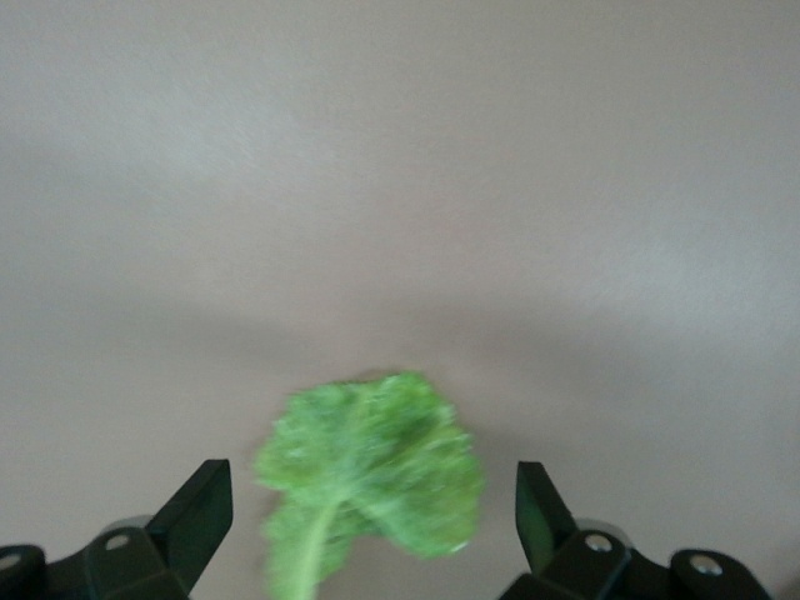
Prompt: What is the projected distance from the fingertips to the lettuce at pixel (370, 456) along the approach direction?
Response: It's 110mm.

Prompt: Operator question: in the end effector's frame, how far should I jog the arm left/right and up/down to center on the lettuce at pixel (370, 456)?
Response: Go 9mm left and 34mm down.

